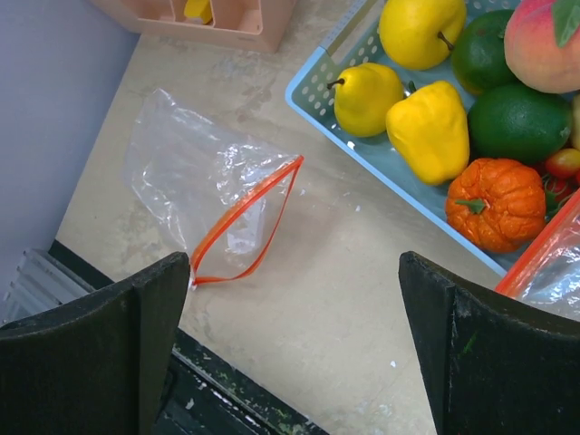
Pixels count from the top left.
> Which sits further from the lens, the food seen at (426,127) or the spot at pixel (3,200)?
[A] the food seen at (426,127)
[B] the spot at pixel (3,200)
[B] the spot at pixel (3,200)
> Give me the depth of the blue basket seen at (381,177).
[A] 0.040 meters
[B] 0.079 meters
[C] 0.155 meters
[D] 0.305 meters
[D] 0.305 meters
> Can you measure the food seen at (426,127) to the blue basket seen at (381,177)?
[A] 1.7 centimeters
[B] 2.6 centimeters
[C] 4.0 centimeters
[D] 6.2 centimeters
[D] 6.2 centimeters
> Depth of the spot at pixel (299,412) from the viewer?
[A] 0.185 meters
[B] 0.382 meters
[B] 0.382 meters
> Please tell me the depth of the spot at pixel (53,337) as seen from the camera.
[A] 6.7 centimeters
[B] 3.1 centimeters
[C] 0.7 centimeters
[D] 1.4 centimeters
[A] 6.7 centimeters
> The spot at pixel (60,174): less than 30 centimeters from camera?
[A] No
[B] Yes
[A] No
